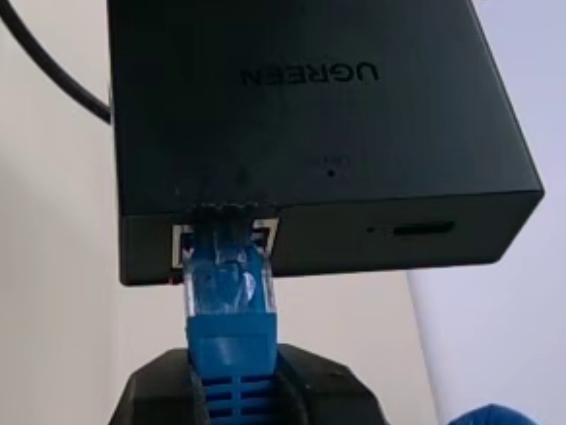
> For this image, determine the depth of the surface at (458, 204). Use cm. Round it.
Around 11 centimetres.
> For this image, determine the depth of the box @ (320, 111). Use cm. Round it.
Around 11 centimetres.
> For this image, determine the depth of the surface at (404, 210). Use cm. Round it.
Around 11 centimetres.
